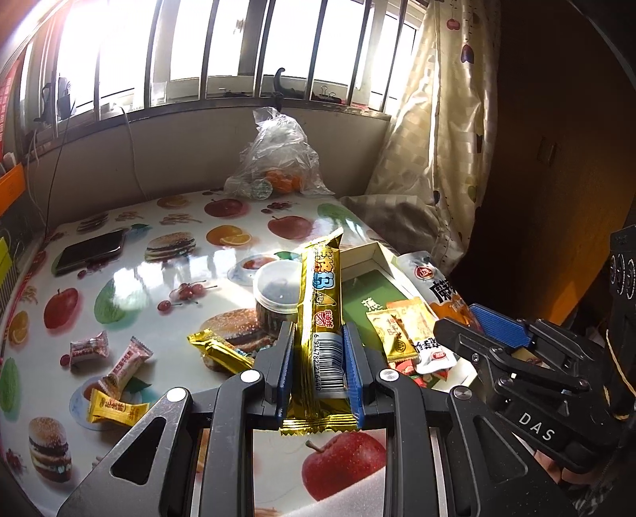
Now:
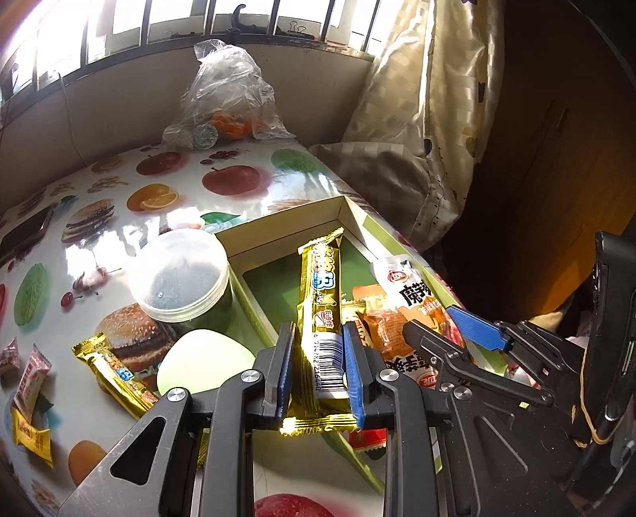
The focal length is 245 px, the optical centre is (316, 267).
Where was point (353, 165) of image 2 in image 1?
[376, 214]
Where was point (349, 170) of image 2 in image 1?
[373, 219]
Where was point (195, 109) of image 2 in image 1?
[254, 166]
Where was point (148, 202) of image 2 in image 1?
[226, 239]
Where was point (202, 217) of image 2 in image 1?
[275, 254]
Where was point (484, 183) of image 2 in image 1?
[486, 222]
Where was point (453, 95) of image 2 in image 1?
[456, 149]
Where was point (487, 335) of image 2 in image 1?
moved
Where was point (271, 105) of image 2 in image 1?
[316, 167]
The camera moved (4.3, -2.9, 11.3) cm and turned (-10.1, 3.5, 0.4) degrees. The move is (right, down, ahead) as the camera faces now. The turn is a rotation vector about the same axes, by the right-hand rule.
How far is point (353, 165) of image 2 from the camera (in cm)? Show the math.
Same point in image 1: (376, 214)
Lens distortion: too large to triangulate
Estimated depth ≈ 55.1 cm
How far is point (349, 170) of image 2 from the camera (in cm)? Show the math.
Same point in image 1: (373, 219)
Lens distortion: too large to triangulate
Estimated depth ≈ 55.7 cm
